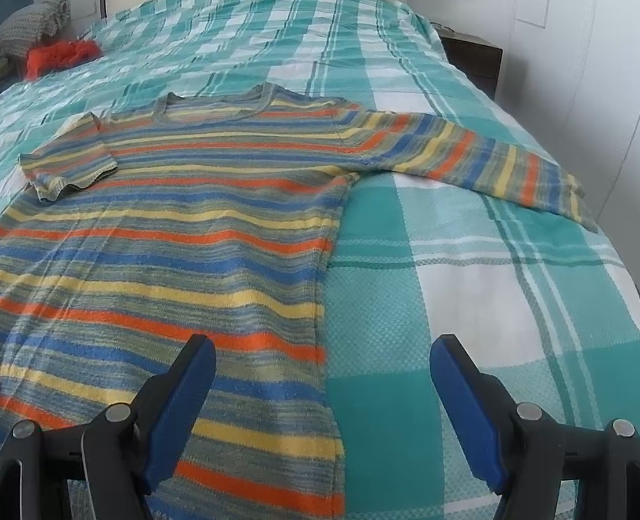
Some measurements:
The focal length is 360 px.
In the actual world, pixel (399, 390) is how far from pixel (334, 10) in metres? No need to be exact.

1.41

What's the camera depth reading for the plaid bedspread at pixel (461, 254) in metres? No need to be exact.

0.24

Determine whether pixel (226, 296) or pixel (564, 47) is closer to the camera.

pixel (226, 296)

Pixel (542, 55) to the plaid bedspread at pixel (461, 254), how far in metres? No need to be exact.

1.57

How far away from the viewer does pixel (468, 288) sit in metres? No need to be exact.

0.21

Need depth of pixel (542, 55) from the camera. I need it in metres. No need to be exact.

1.17

